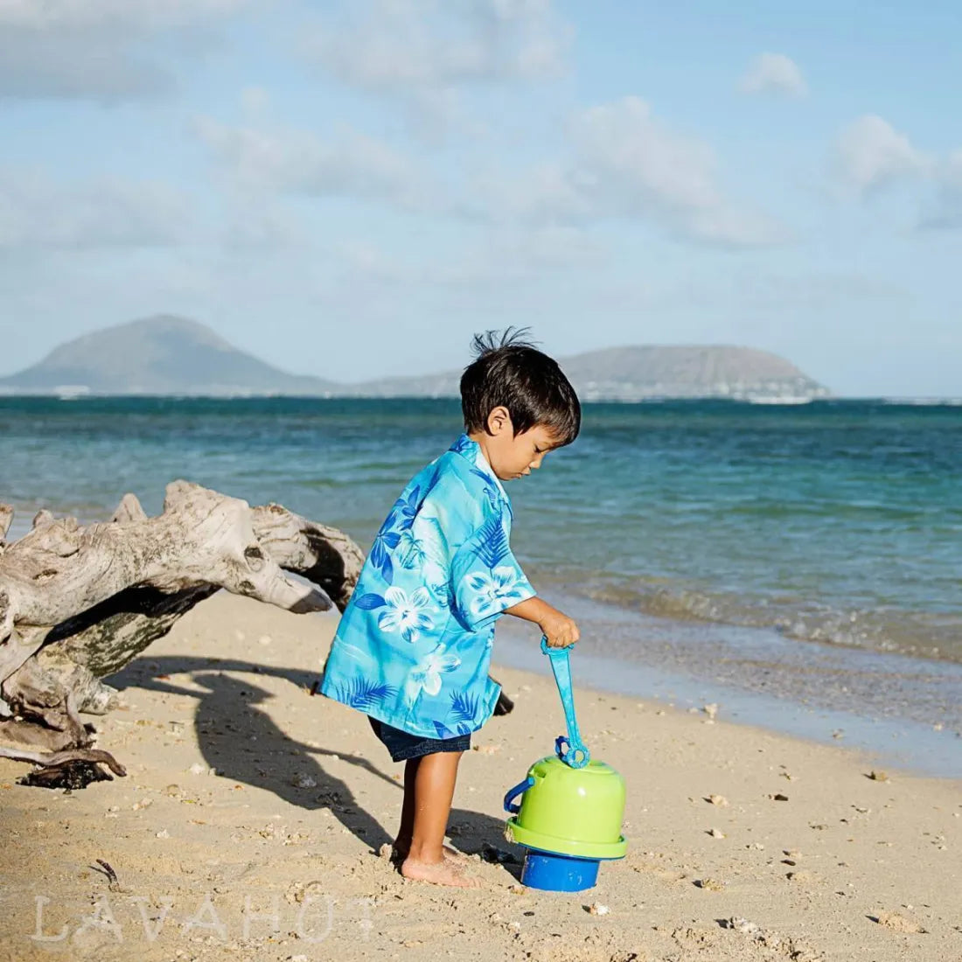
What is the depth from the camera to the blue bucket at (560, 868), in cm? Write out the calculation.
Opposite edges: (522, 868), (597, 879)
Real span across the view ≈ 21.6 cm
Span in the image = √((597 − 522)² + (879 − 868)²) = 76 px
Focal length ≈ 1190 px
Distance = focal length × real span ÷ span in the image = 1190 × 21.6 ÷ 76 = 338.2 cm
